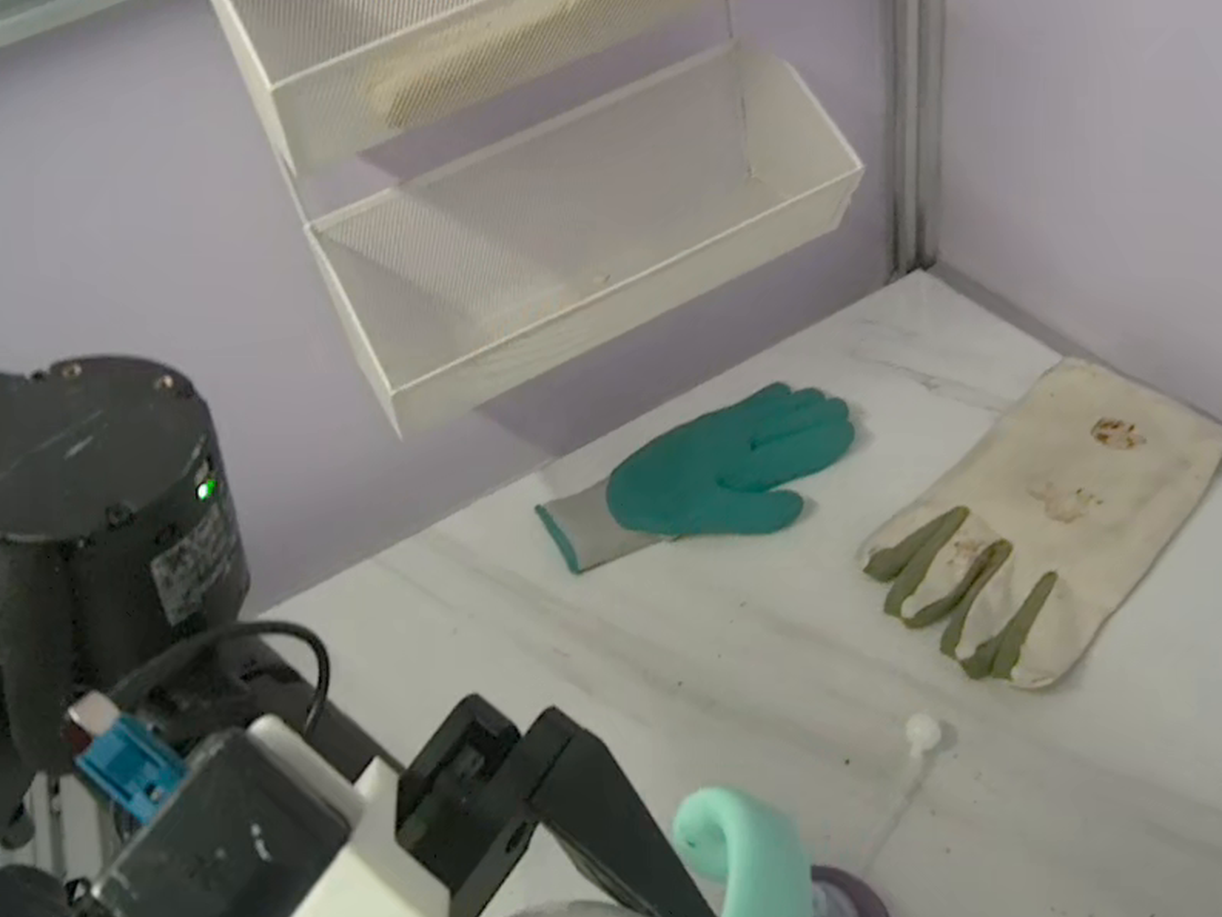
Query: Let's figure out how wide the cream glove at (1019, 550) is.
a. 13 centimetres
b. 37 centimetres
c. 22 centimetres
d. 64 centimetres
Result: a
